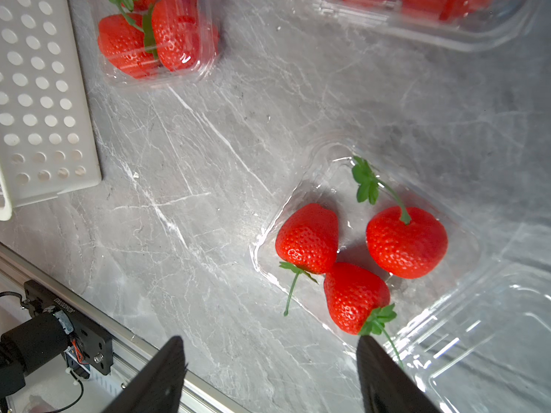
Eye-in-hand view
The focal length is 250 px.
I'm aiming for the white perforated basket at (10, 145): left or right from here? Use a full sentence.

In the photo, the white perforated basket at (10, 145) is found to the left of the gripper.

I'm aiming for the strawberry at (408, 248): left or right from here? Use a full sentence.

In the photo, the strawberry at (408, 248) is found to the right of the gripper.

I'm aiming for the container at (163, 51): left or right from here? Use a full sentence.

In the photo, the container at (163, 51) is found to the left of the gripper.

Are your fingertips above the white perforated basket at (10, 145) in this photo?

No.

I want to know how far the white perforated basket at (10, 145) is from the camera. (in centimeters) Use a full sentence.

The z-distance from the camera to the white perforated basket at (10, 145) is 19.9 centimetres.

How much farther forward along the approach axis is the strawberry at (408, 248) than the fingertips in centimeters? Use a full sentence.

Along where the gripper points, the separation between its tips and the strawberry at (408, 248) is 4.6 centimetres.

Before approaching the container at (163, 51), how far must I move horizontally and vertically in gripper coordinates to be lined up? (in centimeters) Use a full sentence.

To line the gripper up with the container at (163, 51) in its own frame, it should move 6.9 centimetres left and 10.0 centimetres up.

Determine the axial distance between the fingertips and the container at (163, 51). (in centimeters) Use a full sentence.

In the gripper's forward direction, the gap from the tips to the container at (163, 51) measures 11.8 centimetres.

